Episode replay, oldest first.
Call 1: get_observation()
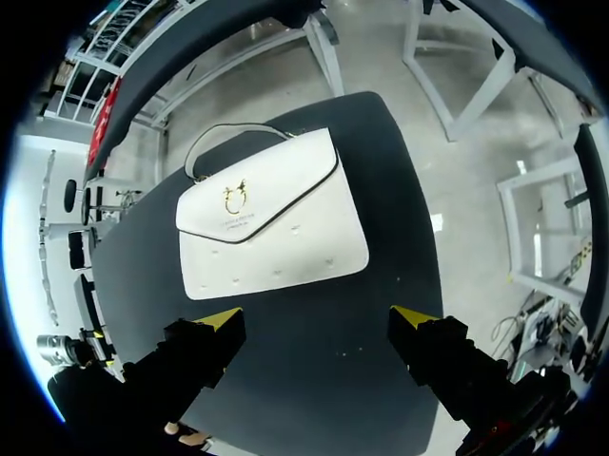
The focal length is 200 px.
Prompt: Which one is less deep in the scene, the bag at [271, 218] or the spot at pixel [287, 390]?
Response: the bag at [271, 218]

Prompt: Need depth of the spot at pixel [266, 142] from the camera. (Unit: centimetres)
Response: 23.2 cm

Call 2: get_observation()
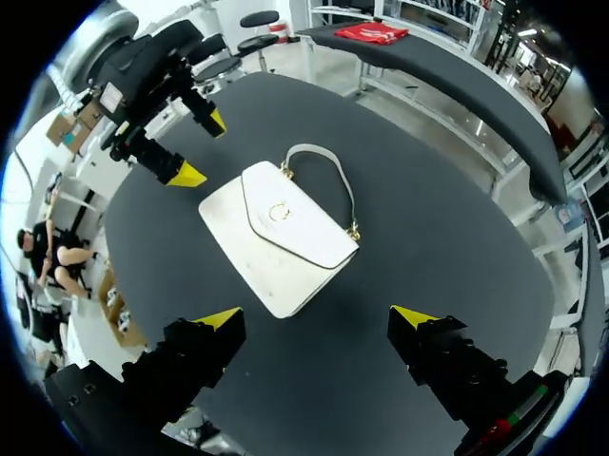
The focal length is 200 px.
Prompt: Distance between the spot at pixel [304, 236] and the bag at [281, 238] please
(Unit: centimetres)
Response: 2.8 cm

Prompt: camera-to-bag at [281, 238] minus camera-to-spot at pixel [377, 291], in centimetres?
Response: -3.6 cm

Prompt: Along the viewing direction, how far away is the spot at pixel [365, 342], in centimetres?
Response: 24.5 cm

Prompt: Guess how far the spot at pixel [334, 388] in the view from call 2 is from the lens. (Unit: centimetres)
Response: 22.5 cm

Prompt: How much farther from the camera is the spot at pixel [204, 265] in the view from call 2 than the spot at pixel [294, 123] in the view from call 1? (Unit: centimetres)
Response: 6.6 cm

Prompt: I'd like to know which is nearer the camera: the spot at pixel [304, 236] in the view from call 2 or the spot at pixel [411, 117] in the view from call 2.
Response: the spot at pixel [304, 236] in the view from call 2

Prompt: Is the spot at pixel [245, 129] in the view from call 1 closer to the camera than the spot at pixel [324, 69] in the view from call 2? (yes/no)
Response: yes

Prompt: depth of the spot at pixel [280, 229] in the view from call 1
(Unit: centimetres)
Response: 16.2 cm

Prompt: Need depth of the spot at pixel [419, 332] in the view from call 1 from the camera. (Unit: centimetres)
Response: 7.0 cm

